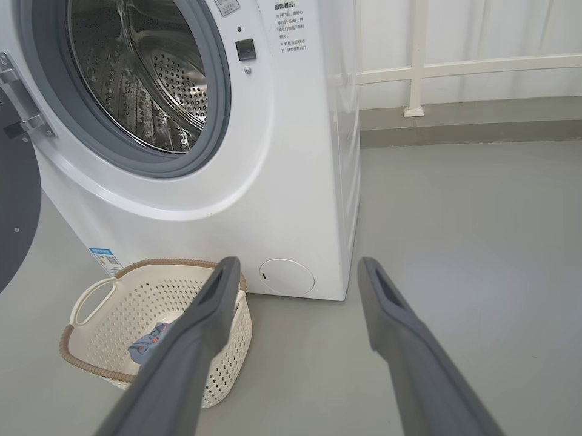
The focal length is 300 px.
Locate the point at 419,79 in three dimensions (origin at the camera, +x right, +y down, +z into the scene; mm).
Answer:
(443, -480, 1039)

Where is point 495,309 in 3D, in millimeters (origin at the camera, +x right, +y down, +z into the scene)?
(352, 159, 518)

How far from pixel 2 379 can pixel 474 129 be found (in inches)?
54.99

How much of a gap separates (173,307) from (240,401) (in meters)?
0.249

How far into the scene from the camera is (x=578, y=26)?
2.836 feet

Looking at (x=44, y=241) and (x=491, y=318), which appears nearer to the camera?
(x=491, y=318)

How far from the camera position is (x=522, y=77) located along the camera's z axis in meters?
1.047

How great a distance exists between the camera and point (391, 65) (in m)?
1.055

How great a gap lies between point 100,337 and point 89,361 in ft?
0.154

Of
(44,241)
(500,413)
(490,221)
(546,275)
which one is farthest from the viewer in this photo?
(44,241)

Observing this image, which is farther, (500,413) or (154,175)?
(154,175)

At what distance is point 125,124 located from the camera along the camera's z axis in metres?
0.552

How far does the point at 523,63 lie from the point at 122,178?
1189 millimetres

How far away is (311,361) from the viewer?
0.499 m

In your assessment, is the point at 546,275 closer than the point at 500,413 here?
No

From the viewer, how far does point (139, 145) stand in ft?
1.742

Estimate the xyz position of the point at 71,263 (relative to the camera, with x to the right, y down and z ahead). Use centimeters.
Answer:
(-63.9, 13.3, 85.6)

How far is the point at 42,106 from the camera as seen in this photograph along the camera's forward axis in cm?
46.4

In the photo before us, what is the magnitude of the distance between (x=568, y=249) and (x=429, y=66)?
0.712 metres

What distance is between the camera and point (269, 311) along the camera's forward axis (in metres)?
0.595

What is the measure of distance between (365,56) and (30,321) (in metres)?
1.255

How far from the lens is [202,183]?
489 millimetres

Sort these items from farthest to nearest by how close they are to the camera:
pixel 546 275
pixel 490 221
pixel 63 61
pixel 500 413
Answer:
pixel 490 221, pixel 546 275, pixel 63 61, pixel 500 413
